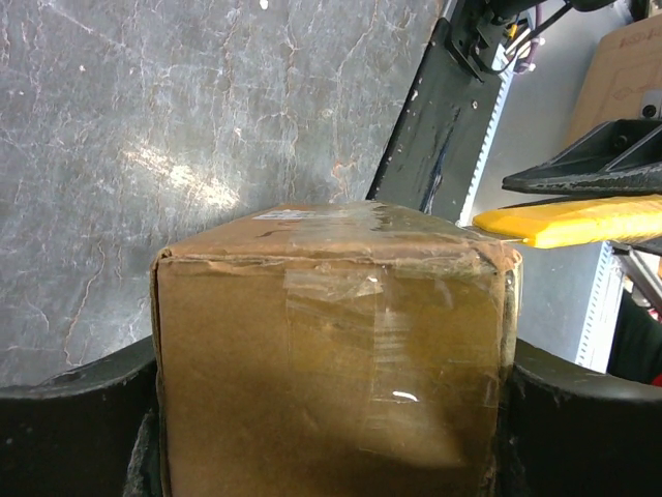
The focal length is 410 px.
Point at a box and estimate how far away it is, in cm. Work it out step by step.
Position in the image: (334, 341)
Opposite edges: (158, 350), (514, 348)
Apparent size = √((514 - 158)² + (350 - 348)²) = 356 px
Physical size ≈ 7.0 cm
Distance from the camera = focal length × physical size / apparent size = 410 × 7.0 / 356 = 8.1 cm
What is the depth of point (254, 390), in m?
0.078
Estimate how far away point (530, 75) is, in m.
0.511
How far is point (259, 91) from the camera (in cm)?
29.5
